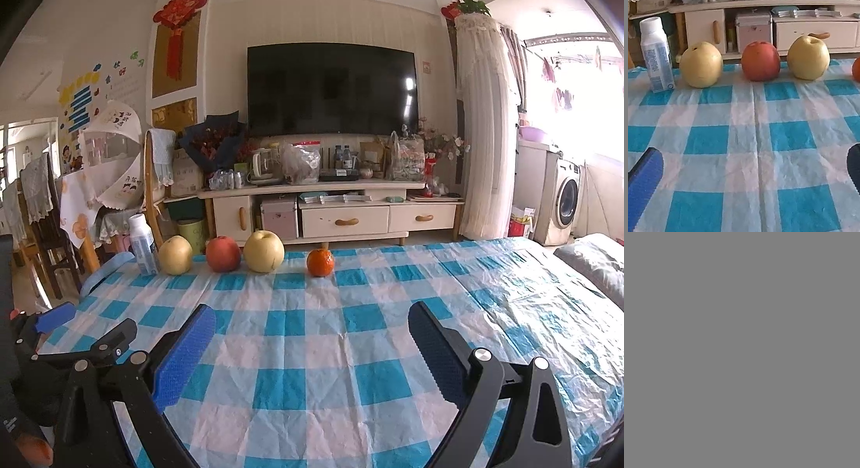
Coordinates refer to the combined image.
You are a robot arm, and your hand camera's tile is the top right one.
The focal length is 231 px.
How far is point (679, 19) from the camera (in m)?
1.34
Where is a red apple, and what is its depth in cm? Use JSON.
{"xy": [761, 61], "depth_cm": 40.2}
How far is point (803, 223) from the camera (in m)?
0.18
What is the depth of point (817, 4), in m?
1.42
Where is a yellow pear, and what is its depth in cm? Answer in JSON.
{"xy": [701, 64], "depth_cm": 38.6}
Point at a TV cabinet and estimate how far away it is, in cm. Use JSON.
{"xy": [796, 27], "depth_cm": 137.6}
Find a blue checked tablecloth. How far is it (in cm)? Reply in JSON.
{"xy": [758, 139], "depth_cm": 29.1}
